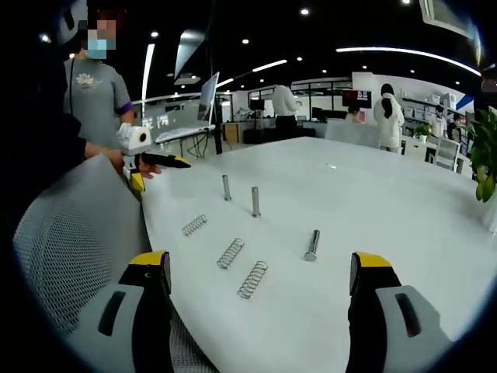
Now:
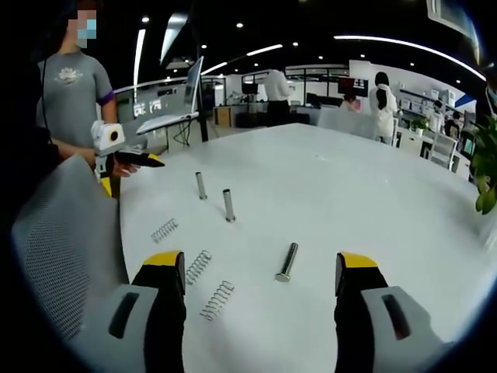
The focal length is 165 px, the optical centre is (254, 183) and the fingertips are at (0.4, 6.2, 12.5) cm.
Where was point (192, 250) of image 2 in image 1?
[224, 240]
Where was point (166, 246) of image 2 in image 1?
[196, 239]
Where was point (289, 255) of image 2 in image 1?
[313, 240]
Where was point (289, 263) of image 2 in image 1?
[313, 245]
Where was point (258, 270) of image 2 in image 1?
[287, 252]
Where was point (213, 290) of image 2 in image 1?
[248, 270]
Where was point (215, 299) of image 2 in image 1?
[250, 279]
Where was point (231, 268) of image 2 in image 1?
[262, 252]
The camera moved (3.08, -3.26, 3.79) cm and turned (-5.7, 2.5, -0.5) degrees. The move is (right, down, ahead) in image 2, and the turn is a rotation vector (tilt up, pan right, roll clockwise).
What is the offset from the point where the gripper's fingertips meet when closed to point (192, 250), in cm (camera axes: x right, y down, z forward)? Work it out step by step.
In image 1: (224, 240)
Lens distortion: too large to triangulate
Depth by eye ≈ 21.3 cm
Right of the camera ≈ -9.0 cm
Down from the camera ≈ 9.7 cm
Offset = (right, down, depth) − fingertips = (-9.0, 9.7, 21.3) − (0.4, 6.2, 12.5) = (-9.4, 3.5, 8.8) cm
Between the fingers? no
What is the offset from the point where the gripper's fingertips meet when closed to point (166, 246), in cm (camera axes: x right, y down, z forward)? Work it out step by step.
In image 1: (196, 239)
Lens distortion: too large to triangulate
Depth by eye ≈ 21.5 cm
Right of the camera ≈ -13.6 cm
Down from the camera ≈ 9.7 cm
Offset = (right, down, depth) − fingertips = (-13.6, 9.7, 21.5) − (0.4, 6.2, 12.5) = (-14.0, 3.5, 9.0) cm
Between the fingers? no
